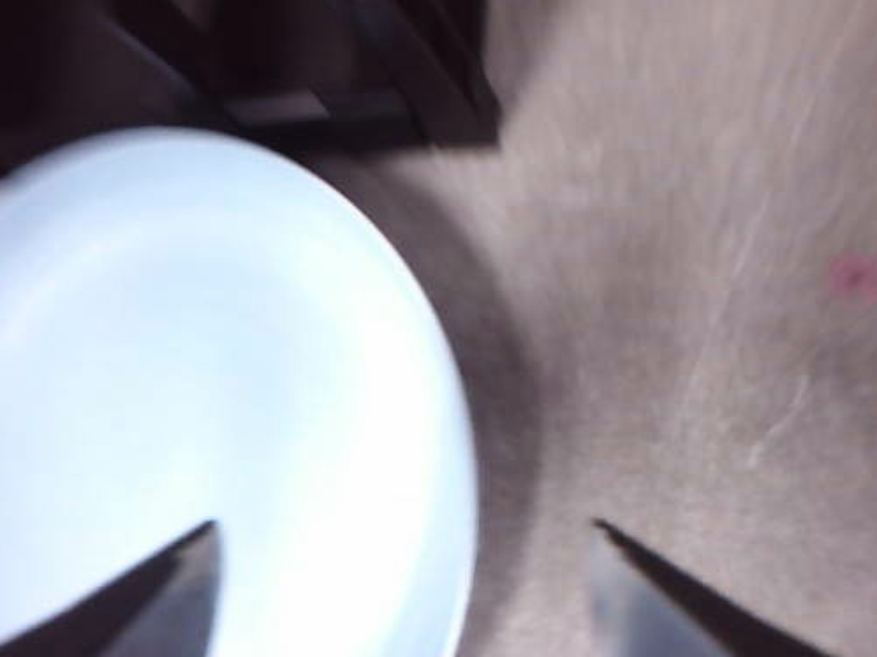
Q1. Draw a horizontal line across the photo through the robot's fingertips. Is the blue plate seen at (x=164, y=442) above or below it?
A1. Above.

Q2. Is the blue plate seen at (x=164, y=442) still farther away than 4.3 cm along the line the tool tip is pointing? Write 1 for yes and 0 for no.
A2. 1

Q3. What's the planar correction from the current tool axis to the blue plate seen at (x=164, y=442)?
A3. 7.4 cm left, 3.2 cm down.

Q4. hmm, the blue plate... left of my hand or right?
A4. Left.

